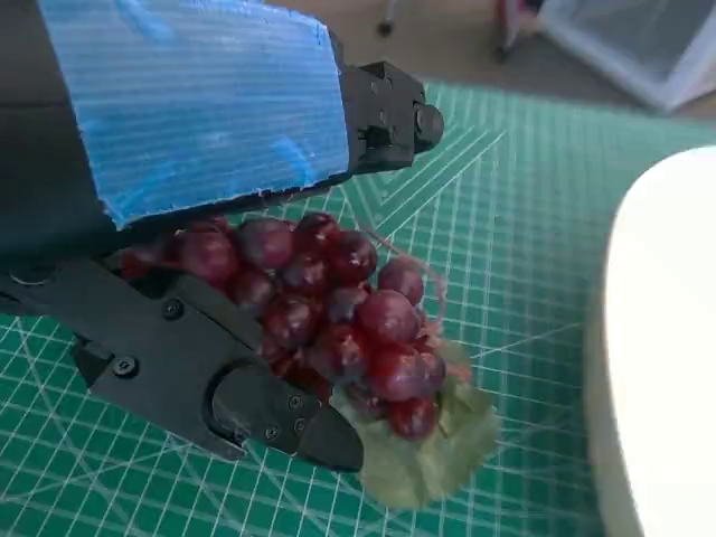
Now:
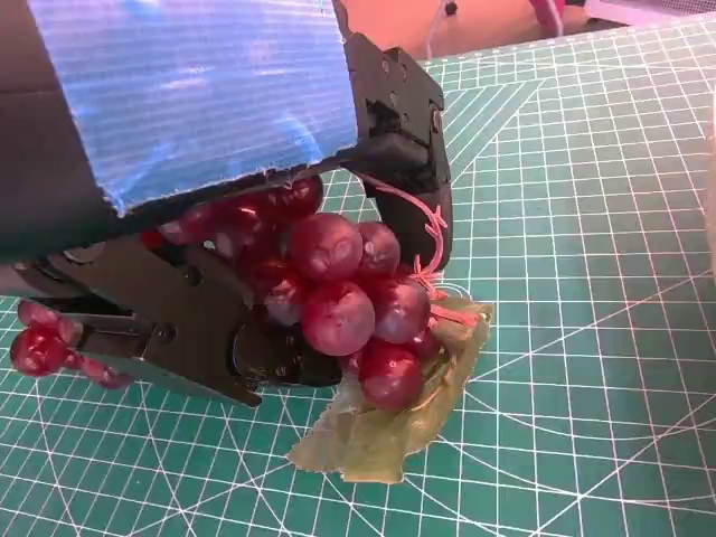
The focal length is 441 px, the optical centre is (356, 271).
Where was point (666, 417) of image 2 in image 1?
[538, 420]
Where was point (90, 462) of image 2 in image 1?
[82, 401]
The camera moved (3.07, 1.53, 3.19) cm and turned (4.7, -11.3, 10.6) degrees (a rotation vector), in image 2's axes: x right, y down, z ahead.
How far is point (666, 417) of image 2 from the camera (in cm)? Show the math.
Match in image 1: (538, 420)
Lens distortion: small
Corrected for the turn = (538, 420) rotated by (-4.7, 11.3, -10.6) degrees = (691, 431)
Shift in x = 691 - 666 = 25 px
Pixels from centre = 691 - 356 = 335 px
Depth = (focal length × move right - pixels from centre × move ahead) / shift = (441 × 3.07 - 335 × 3.19) / 25 = (1353.87 - 1068.65) / 25 = 285.22 / 25 = 11.4 cm
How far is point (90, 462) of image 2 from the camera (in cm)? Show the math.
Match in image 1: (82, 401)
Lens distortion: small
Corrected for the turn = (82, 401) rotated by (-4.7, 11.3, -10.6) degrees = (213, 466)
Shift in x = 213 - 90 = 123 px
Pixels from centre = 213 - 356 = -143 px
Depth = (focal length × move right - pixels from centre × move ahead) / shift = (441 × 3.07 - (-143) × 3.19) / 123 = (1353.87 - (-456.17)) / 123 = 1810.04 / 123 = 14.7 cm
